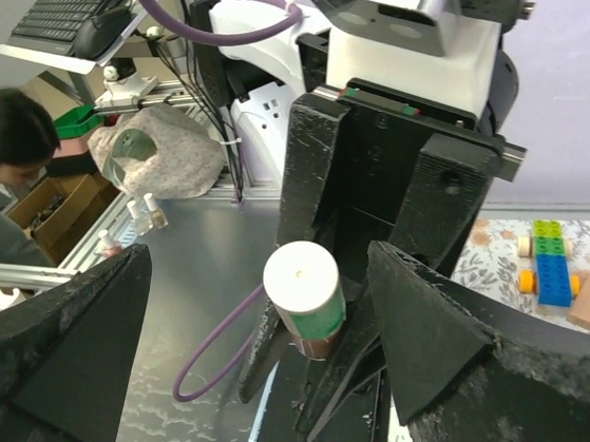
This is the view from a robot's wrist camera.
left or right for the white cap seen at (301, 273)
right
